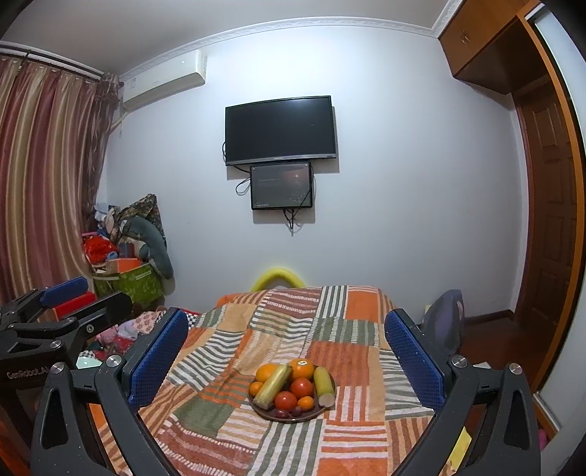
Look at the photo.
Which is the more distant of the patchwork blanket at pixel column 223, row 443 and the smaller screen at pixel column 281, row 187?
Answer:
the smaller screen
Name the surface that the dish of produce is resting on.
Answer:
It is resting on a bed covered with a striped patchwork spread.
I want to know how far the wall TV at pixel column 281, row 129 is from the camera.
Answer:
1.38 m
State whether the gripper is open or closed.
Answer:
The gripper is open.
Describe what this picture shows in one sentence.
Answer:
A black gripper with blue-padded fingers reaches into a bedroom where a dish of fruit and vegetables sits on a patchwork-covered bed, with two screens mounted on the white wall behind it.
